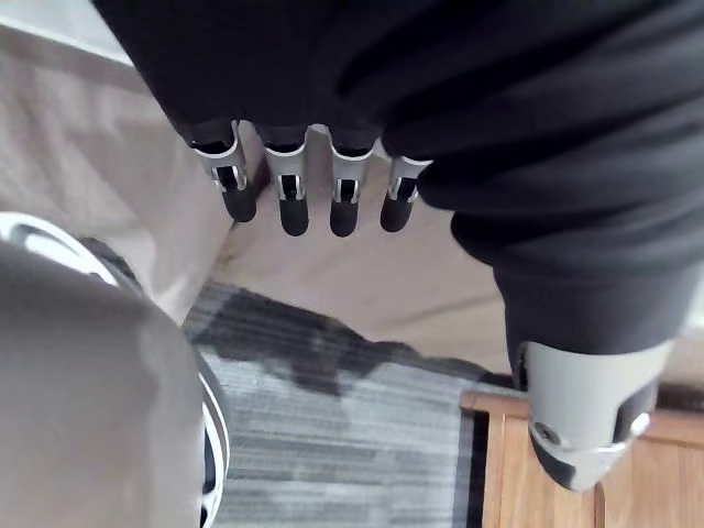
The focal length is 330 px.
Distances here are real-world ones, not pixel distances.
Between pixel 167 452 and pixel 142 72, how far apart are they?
16.7 cm

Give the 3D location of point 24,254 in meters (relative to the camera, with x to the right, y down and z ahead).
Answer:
(-0.100, -0.005, 0.098)

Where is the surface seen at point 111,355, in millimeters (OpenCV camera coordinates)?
(-73, 24, 98)

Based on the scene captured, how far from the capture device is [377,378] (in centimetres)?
64.7

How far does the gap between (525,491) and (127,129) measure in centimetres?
82.9

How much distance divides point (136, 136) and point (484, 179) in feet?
0.65

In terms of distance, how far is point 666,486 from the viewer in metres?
0.46

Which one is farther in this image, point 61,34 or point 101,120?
point 101,120

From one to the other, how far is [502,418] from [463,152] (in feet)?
2.63

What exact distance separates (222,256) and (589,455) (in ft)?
0.86

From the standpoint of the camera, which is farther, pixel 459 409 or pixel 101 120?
pixel 459 409

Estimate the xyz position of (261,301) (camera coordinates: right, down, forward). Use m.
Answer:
(-0.167, 0.048, 0.556)

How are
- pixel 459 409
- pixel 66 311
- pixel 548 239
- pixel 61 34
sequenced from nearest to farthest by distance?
pixel 548 239, pixel 66 311, pixel 61 34, pixel 459 409

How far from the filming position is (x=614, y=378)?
0.230 feet

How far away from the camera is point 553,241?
0.198 feet

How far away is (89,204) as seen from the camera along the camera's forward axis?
223 mm

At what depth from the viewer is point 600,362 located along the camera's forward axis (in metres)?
0.07

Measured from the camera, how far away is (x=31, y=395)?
0.254 feet

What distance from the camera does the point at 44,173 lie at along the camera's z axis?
20.3 centimetres

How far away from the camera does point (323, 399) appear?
58.6 centimetres

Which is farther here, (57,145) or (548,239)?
(57,145)

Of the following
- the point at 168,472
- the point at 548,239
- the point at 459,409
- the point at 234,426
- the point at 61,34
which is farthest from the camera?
the point at 459,409

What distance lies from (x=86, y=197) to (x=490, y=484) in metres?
0.83
